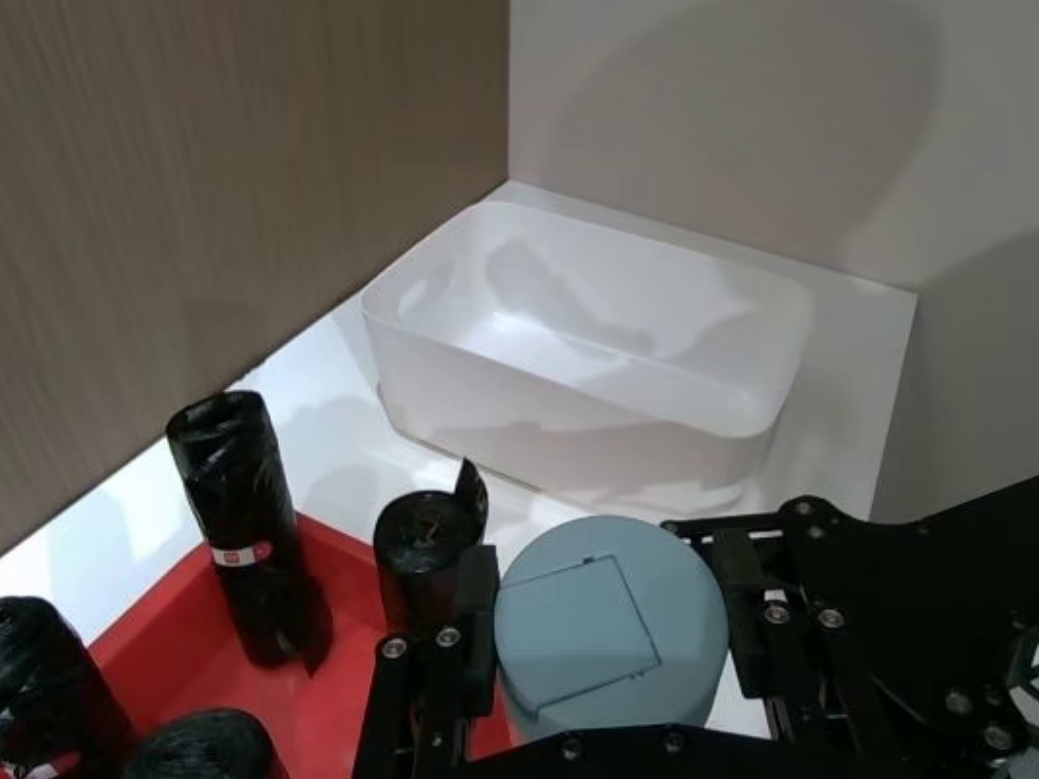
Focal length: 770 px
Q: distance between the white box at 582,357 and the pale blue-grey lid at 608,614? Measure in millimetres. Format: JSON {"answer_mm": 515}
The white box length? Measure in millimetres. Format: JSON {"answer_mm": 327}
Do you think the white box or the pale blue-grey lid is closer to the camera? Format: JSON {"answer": "pale blue-grey lid"}
